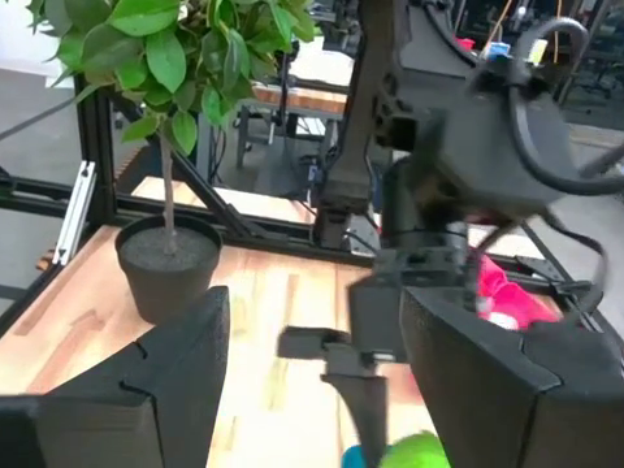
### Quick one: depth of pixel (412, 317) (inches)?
It's 4.1 in away.

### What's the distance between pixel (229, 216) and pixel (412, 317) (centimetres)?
I get 55.8 cm.

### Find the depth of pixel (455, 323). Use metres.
It's 0.086 m away.

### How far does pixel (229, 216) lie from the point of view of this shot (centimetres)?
Estimated at 63.9 cm.

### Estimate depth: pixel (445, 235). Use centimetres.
That's 25.0 cm.

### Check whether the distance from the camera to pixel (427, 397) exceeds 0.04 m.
Yes

